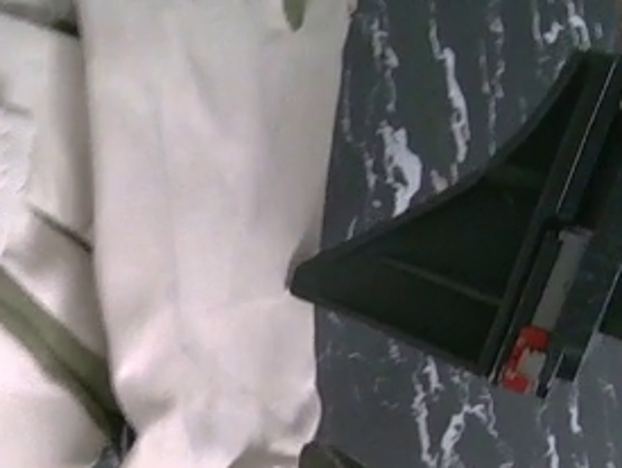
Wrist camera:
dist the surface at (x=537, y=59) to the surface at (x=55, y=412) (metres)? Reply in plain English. Best guess: 0.351 m.
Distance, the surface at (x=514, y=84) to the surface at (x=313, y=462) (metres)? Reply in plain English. They're about 0.382 m apart.
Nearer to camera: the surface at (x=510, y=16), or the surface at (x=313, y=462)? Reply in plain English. the surface at (x=313, y=462)
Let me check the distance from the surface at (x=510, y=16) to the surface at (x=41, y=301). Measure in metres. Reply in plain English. Approximately 0.322 m.
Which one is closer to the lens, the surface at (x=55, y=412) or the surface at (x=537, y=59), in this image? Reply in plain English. That's the surface at (x=55, y=412).
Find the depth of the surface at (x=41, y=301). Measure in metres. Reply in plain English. Around 0.228 m.
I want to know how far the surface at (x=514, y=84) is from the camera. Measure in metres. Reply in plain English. Close to 0.485 m.
